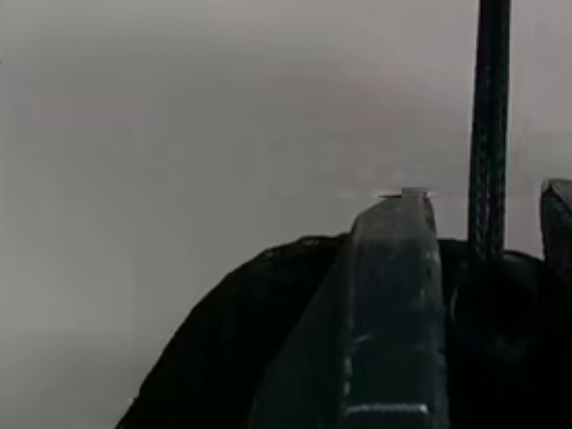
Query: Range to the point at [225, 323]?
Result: Approx. 3.4 inches
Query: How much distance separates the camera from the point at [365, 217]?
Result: Approx. 3.4 inches
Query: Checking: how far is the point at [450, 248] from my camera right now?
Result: Approx. 3.5 inches
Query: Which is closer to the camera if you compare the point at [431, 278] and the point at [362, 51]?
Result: The point at [431, 278]
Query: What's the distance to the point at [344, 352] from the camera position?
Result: Approx. 2.5 inches
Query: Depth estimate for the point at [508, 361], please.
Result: Approx. 3.0 inches
